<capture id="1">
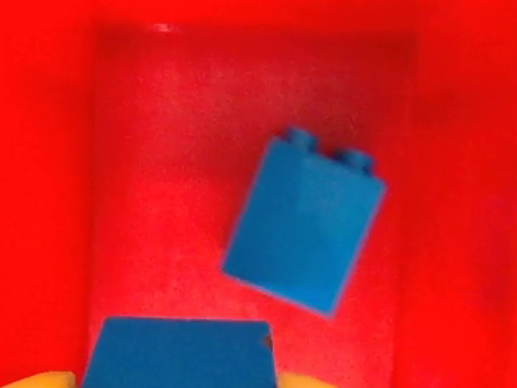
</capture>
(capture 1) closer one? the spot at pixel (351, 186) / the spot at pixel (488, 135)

spot at pixel (488, 135)

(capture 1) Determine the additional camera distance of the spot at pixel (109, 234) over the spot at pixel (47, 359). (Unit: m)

0.036

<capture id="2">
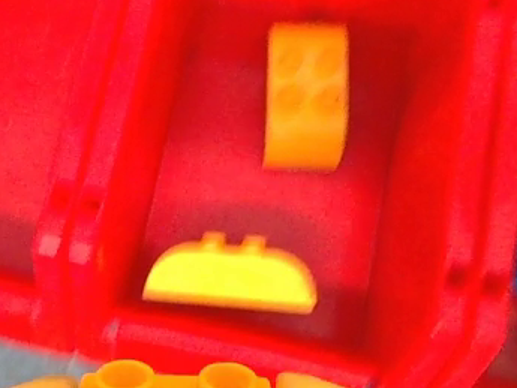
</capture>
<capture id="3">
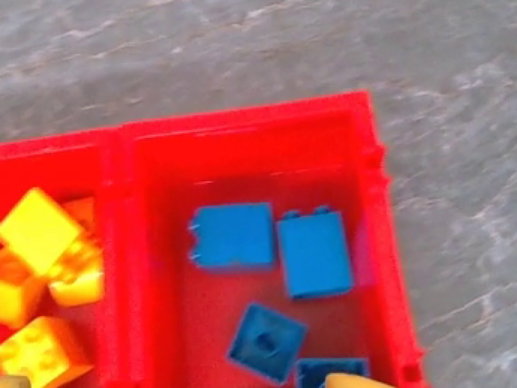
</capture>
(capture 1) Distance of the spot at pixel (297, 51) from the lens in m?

0.182

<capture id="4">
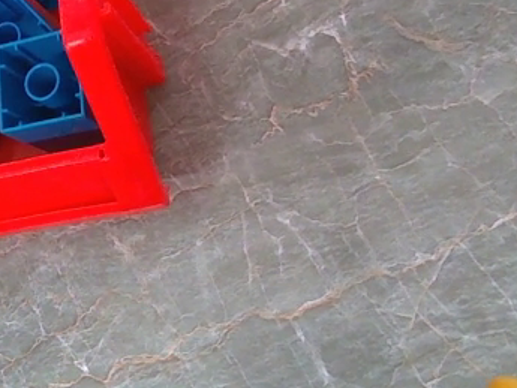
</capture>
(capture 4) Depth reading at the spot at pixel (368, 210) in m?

0.211

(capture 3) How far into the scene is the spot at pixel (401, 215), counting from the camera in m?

0.336

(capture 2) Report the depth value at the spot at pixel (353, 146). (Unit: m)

0.265

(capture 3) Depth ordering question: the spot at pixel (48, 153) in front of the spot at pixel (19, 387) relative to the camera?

Nope.

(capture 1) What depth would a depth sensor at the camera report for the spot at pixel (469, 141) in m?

0.138

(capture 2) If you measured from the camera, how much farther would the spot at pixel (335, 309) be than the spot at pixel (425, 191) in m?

0.043

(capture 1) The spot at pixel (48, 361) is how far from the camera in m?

0.150

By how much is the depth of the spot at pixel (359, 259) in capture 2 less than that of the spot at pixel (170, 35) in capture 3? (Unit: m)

0.123

